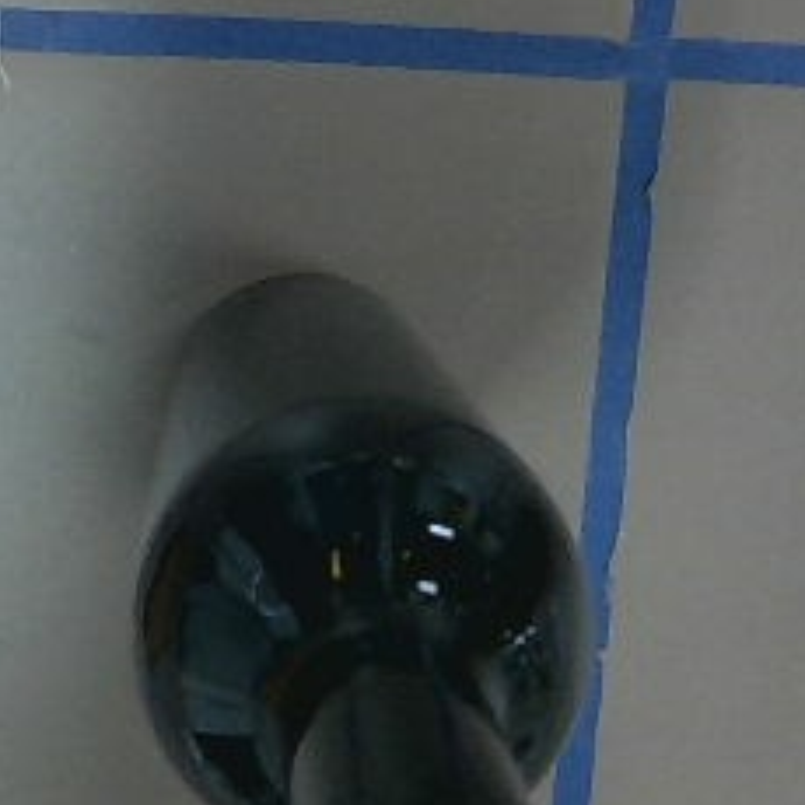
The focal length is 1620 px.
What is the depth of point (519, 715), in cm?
23.3
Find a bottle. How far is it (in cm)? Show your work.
Position in the image: (362, 579)
Edge pixels: (157, 718), (580, 706)
Size in the image = sqrt((580 - 157)**2 + (718 - 706)**2) = 423 px
Real size ~ 6.4 cm
Depth = focal length * real size / size in the image = 1620 * 6.4 / 423 = 24.5 cm
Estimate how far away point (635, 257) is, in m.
0.395
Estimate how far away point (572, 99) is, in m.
0.389
